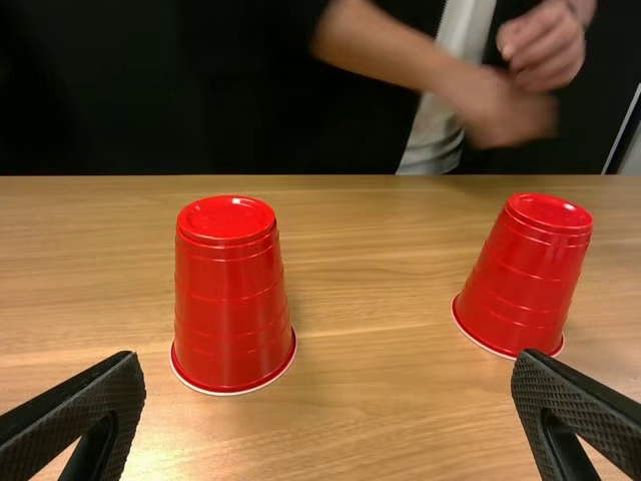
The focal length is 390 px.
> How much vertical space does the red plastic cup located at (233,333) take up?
It stands 4.5 inches high.
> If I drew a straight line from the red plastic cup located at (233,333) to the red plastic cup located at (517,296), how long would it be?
My estimate is 8.3 inches.
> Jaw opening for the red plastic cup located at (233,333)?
Probably around 2.9 inches.
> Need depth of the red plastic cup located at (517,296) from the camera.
I'd say 11.7 inches.
